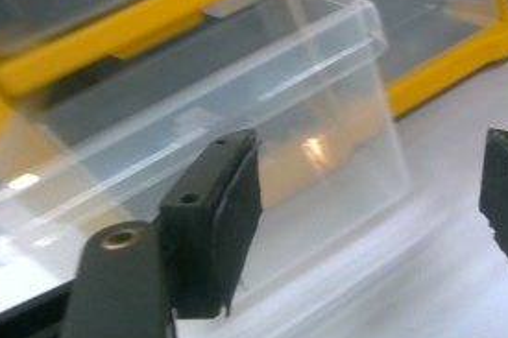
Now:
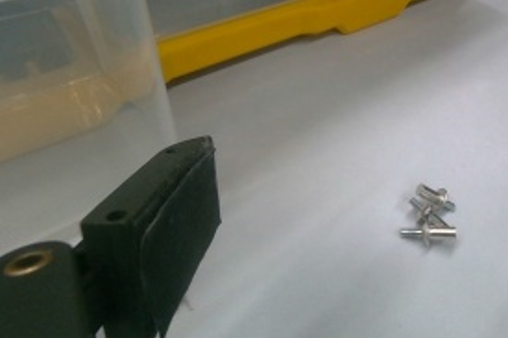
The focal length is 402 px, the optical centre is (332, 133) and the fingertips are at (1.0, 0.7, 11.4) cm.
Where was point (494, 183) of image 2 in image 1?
out of view
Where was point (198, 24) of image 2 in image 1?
[396, 75]
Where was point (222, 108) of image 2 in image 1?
[429, 138]
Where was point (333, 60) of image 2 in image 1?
out of view
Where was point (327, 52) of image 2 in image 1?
out of view
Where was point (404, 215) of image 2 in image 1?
out of view
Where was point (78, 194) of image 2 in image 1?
[337, 218]
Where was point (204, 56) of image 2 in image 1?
[405, 101]
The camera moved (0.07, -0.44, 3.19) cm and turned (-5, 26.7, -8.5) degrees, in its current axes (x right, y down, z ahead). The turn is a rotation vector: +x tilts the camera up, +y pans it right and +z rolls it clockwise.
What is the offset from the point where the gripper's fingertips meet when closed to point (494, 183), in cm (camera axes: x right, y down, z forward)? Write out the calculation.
In image 1: out of view, so can't triangulate
Depth by eye ≈ 16.8 cm
Right of the camera = (x − centre x) × depth ÷ focal length = (494 − 332) × 16.8 ÷ 402 = 6.8 cm
Down from the camera = (y − centre y) × depth ÷ focal length = (183 − 133) × 16.8 ÷ 402 = 2.1 cm
Offset = (right, down, depth) − fingertips = (6.8, 2.1, 16.8) − (1.0, 0.7, 11.4) = (5.8, 1.4, 5.4) cm
Between the fingers? no
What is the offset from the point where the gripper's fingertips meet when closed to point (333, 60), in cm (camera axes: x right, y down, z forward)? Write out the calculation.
In image 1: out of view, so can't triangulate
Depth by eye ≈ 22.9 cm
Right of the camera = (x − centre x) × depth ÷ focal length = (333 − 332) × 22.9 ÷ 402 = 0.1 cm
Down from the camera = (y − centre y) × depth ÷ focal length = (60 − 133) × 22.9 ÷ 402 = -4.2 cm
Offset = (right, down, depth) − fingertips = (0.1, -4.2, 22.9) − (1.0, 0.7, 11.4) = (-0.9, -4.9, 11.5) cm
Between the fingers? no
